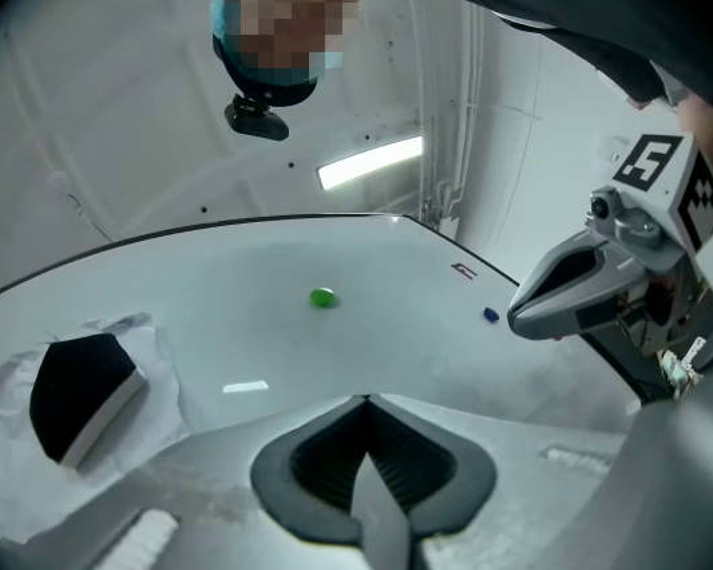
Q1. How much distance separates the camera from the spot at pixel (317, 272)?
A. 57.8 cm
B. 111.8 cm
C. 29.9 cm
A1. C

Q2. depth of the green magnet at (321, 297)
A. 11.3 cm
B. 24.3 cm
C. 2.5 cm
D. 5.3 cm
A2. B

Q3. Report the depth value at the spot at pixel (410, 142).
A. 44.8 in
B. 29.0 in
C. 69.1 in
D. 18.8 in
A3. C

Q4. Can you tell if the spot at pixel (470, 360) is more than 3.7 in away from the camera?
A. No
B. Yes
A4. B

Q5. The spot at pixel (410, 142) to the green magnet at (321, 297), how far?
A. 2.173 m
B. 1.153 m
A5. A

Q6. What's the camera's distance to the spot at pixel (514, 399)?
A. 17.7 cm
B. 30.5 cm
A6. A

